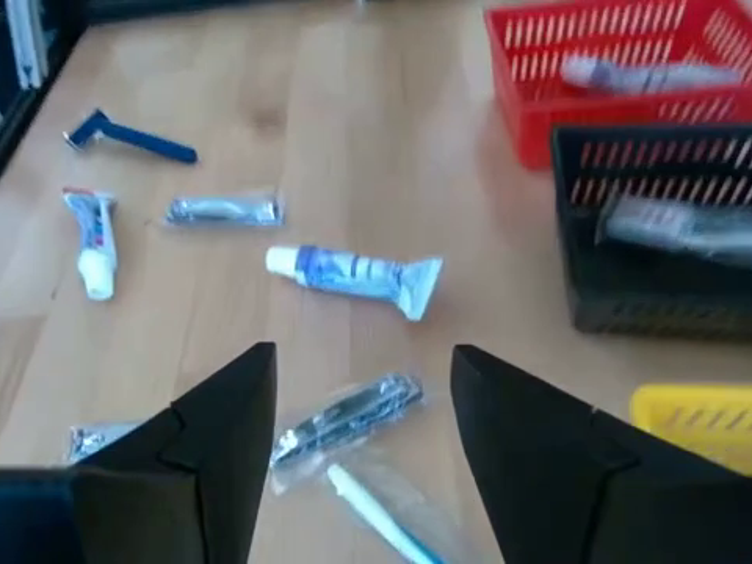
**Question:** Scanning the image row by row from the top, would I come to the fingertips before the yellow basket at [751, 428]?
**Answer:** Yes.

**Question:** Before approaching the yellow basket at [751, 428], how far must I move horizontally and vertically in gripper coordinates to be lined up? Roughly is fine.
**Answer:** The in-plane displacement from the gripper axis to the yellow basket at [751, 428] amounts to 15 centimeters to the right and 7 centimeters down.

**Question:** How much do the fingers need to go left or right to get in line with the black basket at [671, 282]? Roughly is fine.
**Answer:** In the left-right direction, the black basket at [671, 282] is displaced from the claw by 17 centimeters to the right.

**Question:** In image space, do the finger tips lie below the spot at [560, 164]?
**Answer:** Yes.

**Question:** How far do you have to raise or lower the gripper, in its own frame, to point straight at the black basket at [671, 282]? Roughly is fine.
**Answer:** The TCP, moving up or down in the gripper frame to center on the black basket at [671, 282], needs to go 4 centimeters down.

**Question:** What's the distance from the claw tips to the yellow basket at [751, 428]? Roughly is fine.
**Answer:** The Euclidean distance from the gripper fingertips to the yellow basket at [751, 428] is 18 centimeters.

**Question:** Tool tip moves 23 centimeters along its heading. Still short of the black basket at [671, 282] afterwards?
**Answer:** No.

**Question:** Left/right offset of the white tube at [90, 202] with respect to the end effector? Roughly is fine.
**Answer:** Centering the tool tip on the white tube at [90, 202] calls for a sideways translation of 17 centimeters to the left.

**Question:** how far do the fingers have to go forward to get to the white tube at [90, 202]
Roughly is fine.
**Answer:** Counting only the direction the gripper points, the white tube at [90, 202] is ahead of the jaw tips by 24 centimeters.

